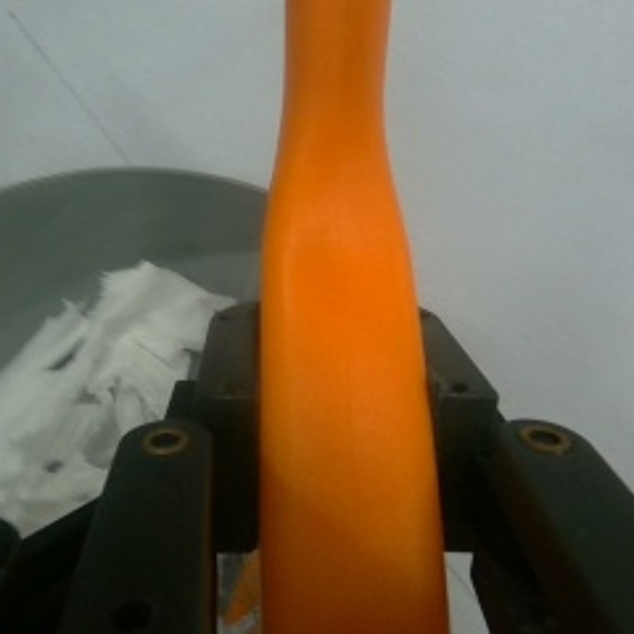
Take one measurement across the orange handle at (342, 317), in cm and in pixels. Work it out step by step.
Physical size ~ 2.3 cm
Edge pixels: (261, 320), (417, 315)
Size in the image = sqrt((417 - 261)**2 + (320 - 315)**2) = 156 px
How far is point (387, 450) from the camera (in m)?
0.074
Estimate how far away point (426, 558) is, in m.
0.070
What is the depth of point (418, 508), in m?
0.072
